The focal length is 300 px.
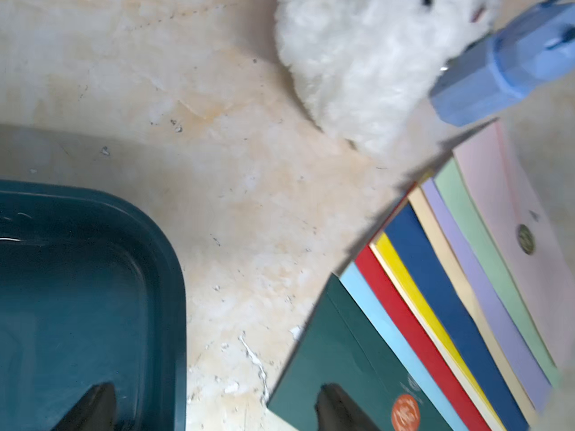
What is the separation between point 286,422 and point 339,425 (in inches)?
6.11

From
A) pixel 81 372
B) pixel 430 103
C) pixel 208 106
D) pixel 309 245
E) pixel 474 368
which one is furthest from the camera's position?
pixel 430 103

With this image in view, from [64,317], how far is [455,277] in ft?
1.077

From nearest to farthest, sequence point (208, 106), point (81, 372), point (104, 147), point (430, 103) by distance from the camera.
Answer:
point (81, 372)
point (104, 147)
point (208, 106)
point (430, 103)

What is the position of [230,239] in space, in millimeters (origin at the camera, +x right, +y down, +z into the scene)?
(-43, 17, 217)

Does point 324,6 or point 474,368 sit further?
point 474,368

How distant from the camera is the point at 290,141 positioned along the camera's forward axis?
10.09 inches

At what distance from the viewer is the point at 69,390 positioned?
0.489 feet

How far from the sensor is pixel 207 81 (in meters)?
0.229

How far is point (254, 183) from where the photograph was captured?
234 mm

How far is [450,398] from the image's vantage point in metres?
0.291

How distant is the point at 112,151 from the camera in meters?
0.186

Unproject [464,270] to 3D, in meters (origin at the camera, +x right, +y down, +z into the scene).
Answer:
(0.161, 0.050, 0.326)

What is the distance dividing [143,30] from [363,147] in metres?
0.196

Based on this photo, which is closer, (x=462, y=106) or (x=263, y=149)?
(x=263, y=149)

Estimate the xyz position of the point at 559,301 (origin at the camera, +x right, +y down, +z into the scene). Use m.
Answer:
(0.279, 0.087, 0.386)

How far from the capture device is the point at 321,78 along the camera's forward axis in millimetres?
197

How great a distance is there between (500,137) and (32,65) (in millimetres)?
449

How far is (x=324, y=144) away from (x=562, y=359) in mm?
330

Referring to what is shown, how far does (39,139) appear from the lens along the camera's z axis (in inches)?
6.50

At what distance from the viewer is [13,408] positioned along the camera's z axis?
0.134m

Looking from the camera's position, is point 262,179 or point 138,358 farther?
point 262,179

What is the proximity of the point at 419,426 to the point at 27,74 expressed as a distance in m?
0.386
